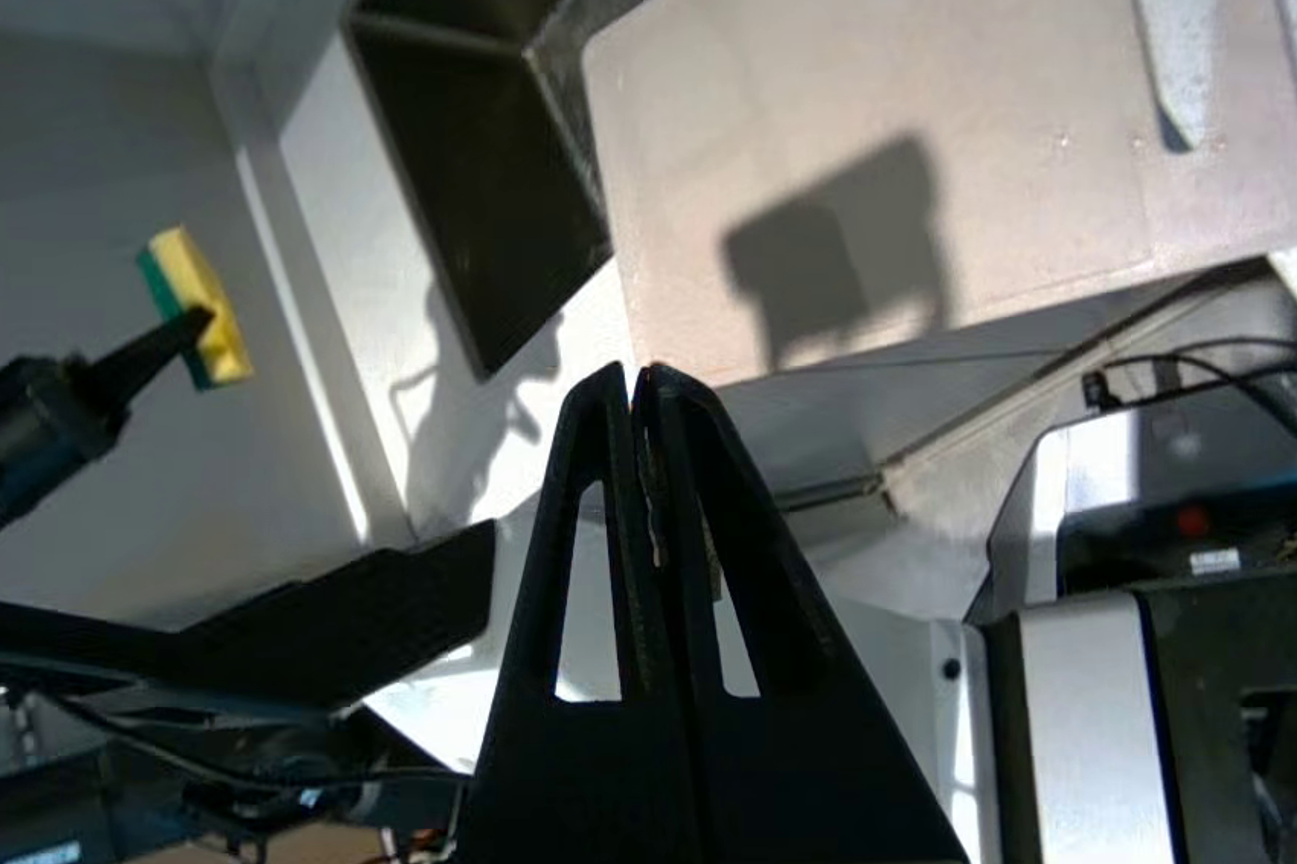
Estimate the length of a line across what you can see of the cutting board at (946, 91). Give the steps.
True span ≈ 39.3 cm
Edges: (600, 173), (1280, 14)
Span in the image = √((1280 - 600)² + (173 - 14)²) = 698 px
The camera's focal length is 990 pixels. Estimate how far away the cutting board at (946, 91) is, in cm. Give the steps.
Depth = focal length · true span / span in the image = 990 · 39.3 / 698 = 55.7 cm
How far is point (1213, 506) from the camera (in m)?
1.03
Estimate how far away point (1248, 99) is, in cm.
41.2
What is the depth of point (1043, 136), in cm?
47.7
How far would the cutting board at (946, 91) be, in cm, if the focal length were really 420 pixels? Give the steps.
Depth = focal length · true span / span in the image = 420 · 39.3 / 698 = 23.6 cm
